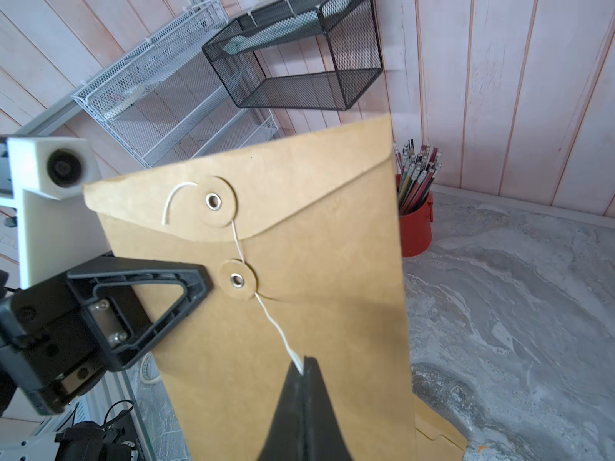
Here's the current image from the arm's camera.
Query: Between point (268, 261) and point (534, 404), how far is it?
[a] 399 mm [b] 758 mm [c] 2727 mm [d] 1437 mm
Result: [a] 399 mm
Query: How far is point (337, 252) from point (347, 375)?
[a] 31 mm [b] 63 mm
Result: [b] 63 mm
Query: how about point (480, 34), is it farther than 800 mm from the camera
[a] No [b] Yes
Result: [a] No
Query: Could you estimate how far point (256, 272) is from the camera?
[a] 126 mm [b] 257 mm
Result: [a] 126 mm
